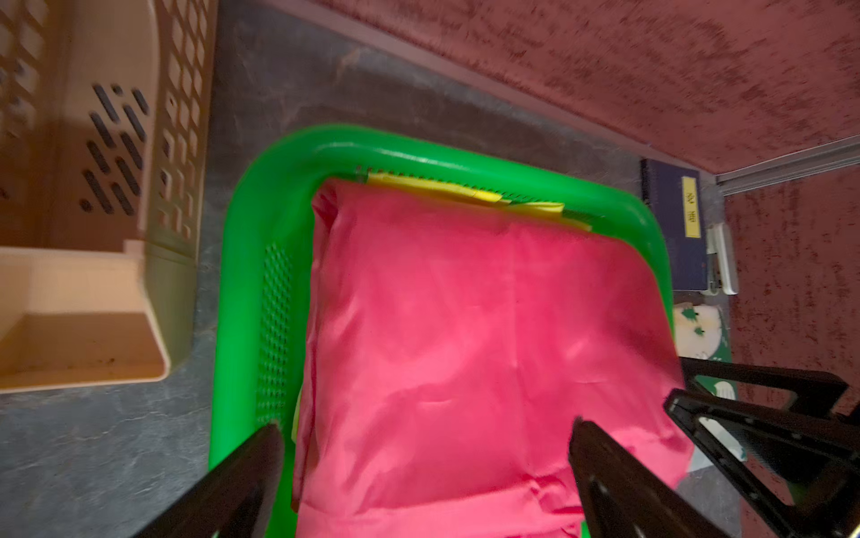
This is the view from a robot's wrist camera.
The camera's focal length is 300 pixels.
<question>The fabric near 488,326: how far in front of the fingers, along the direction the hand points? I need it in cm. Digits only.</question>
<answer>10.9</answer>
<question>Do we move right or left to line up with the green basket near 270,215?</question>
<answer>left</answer>
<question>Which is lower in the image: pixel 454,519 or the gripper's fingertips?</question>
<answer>Pixel 454,519</answer>
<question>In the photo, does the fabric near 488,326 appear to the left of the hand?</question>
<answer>No</answer>
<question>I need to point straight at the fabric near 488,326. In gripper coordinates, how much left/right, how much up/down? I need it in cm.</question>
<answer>right: 4.3, down: 4.3</answer>
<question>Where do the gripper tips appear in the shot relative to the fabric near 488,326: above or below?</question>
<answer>Below</answer>
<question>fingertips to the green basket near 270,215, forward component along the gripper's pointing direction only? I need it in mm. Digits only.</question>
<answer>98</answer>
